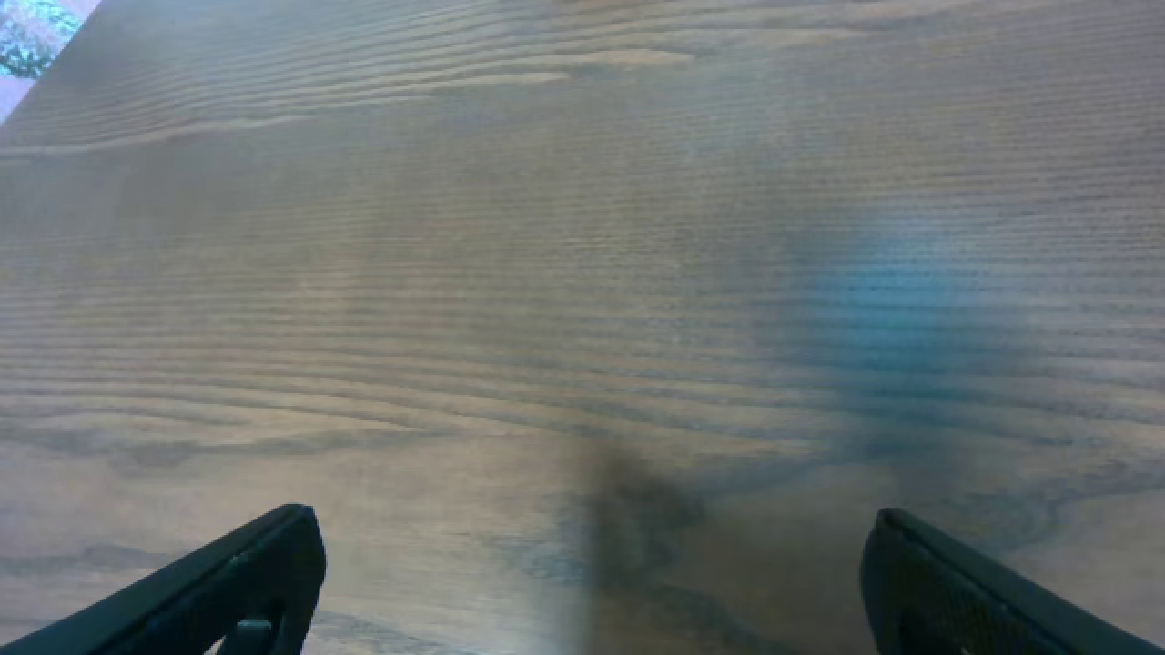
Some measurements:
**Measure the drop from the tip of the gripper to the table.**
About 89 millimeters

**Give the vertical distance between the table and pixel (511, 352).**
About 0 millimeters

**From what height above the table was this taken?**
About 185 millimeters

